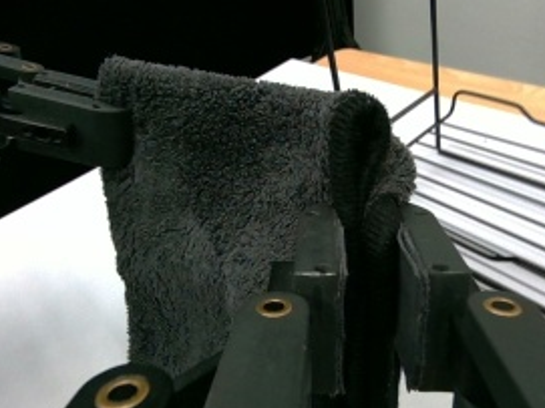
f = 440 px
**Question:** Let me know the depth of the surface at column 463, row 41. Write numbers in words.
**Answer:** one hundred forty-nine centimetres

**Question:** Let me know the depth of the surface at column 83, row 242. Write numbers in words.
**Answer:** forty-two centimetres

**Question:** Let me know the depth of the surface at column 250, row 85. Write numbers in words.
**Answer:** fourteen centimetres

